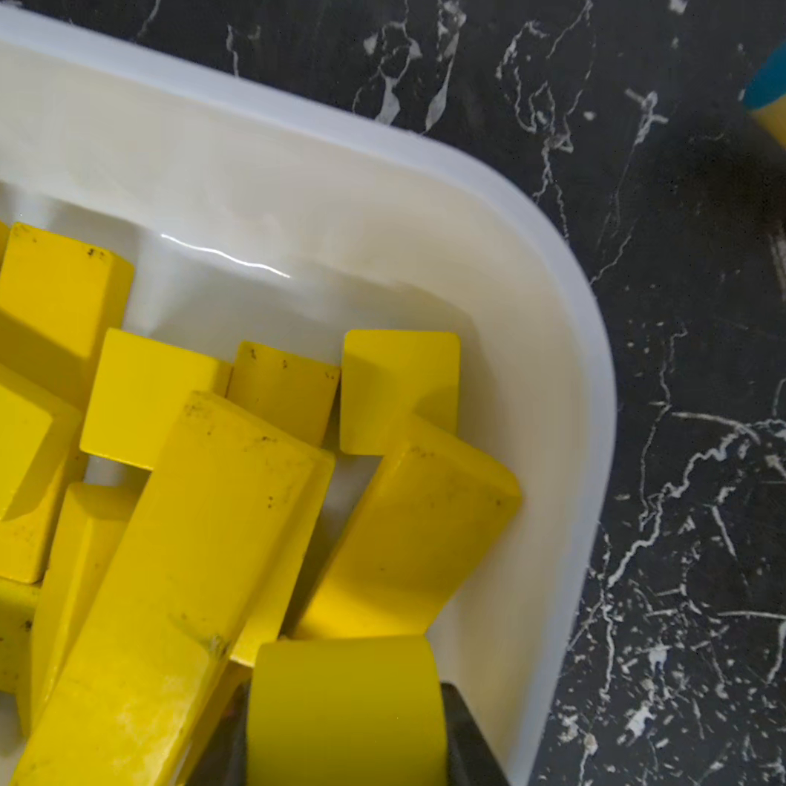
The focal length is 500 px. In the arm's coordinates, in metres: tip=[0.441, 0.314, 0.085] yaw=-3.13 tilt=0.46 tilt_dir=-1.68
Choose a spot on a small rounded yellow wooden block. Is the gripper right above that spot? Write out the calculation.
Small rounded yellow wooden block: at (344, 762)
Going straight down, the gripper lands at: (357, 710)
Error right in the image ≈ -0.003 m
Error up in the image ≈ 0.002 m
Image right, in the arm's axes = (cos(yaw), sin(yaw)) = (cos(-3.13), sin(-3.13)) = (-1.000, -0.012)
Image up, in the arm's axes = (-sin(yaw), cos(yaw)) = (0.012, -1.000)
Move = error right × image right + error up × image up = -0.003 × (-1.000, -0.012) + 0.002 × (0.012, -1.000) = (0.003, -0.002) m
Target = tip + move = (0.441, 0.314) + (0.003, -0.002) = (0.444, 0.312) m
Distance to move = √(0.003² + (-0.002)²) = 0.004 m
Lined up (within 0.02 m)? 0.004 < 0.02, so yes
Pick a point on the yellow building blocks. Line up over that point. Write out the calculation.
Yellow building blocks: at (201, 530)
Going straight down, the gripper lands at: (357, 710)
Error right in the image ≈ -0.032 m
Error up in the image ≈ 0.030 m
Image right, in the arm's axes = (cos(yaw), sin(yaw)) = (cos(-3.13), sin(-3.13)) = (-1.000, -0.012)
Image up, in the arm's axes = (-sin(yaw), cos(yaw)) = (0.012, -1.000)
Move = error right × image right + error up × image up = -0.032 × (-1.000, -0.012) + 0.030 × (0.012, -1.000) = (0.032, -0.030) m
Target = tip + move = (0.441, 0.314) + (0.032, -0.030) = (0.473, 0.284) m
Distance to move = √(0.032² + (-0.030)²) = 0.044 m
Lined up already (within 0.02 m)? 0.044 ≥ 0.02, so no
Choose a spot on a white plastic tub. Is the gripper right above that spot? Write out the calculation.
White plastic tub: at (548, 344)
Going straight down, the gripper lands at: (357, 710)
Error right in the image ≈ 0.040 m
Error up in the image ≈ 0.067 m
Image right, in the arm's axes = (cos(yaw), sin(yaw)) = (cos(-3.13), sin(-3.13)) = (-1.000, -0.012)
Image up, in the arm's axes = (-sin(yaw), cos(yaw)) = (0.012, -1.000)
Move = error right × image right + error up × image up = 0.040 × (-1.000, -0.012) + 0.067 × (0.012, -1.000) = (-0.039, -0.067) m
Target = tip + move = (0.441, 0.314) + (-0.039, -0.067) = (0.402, 0.247) m
Distance to move = √((-0.039)² + (-0.067)²) = 0.078 m
Lined up (within 0.02 m)? 0.078 ≥ 0.02, so no
